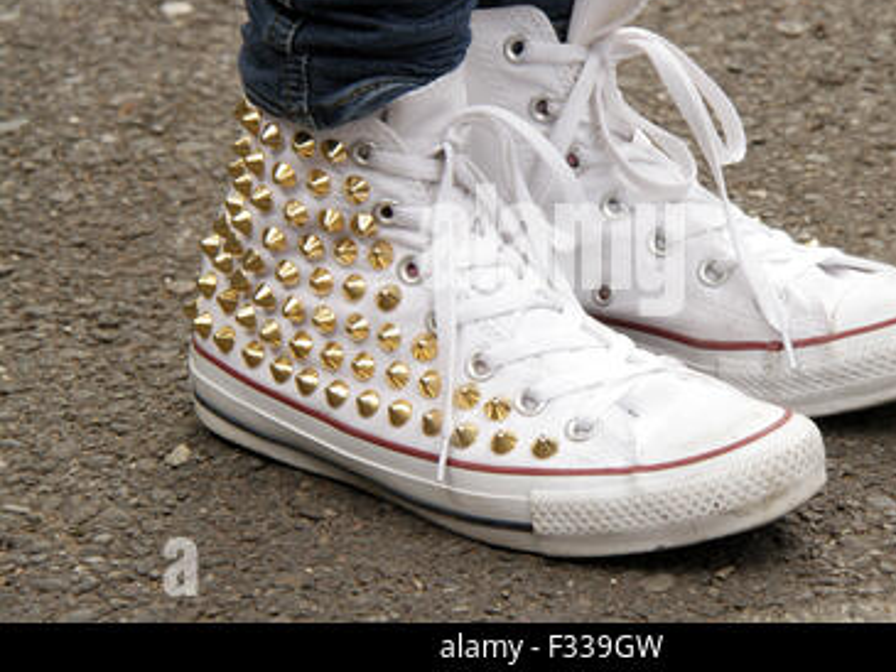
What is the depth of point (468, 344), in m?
1.193
